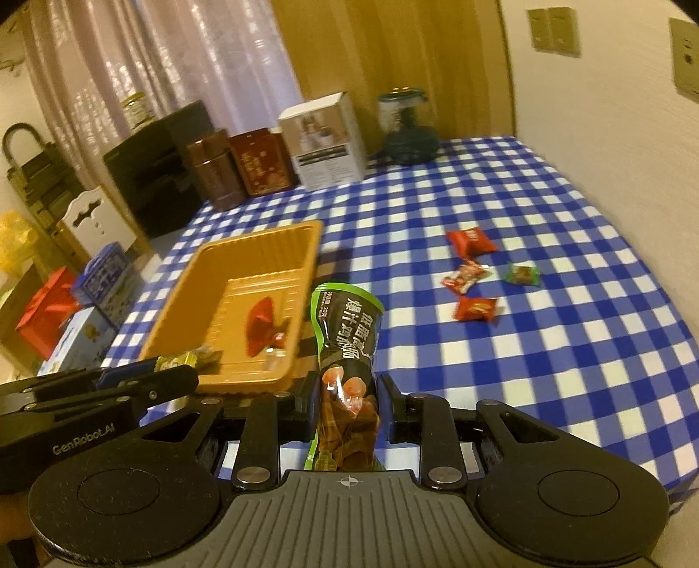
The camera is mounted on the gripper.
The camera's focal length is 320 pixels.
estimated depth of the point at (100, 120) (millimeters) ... 1265
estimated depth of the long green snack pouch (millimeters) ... 151
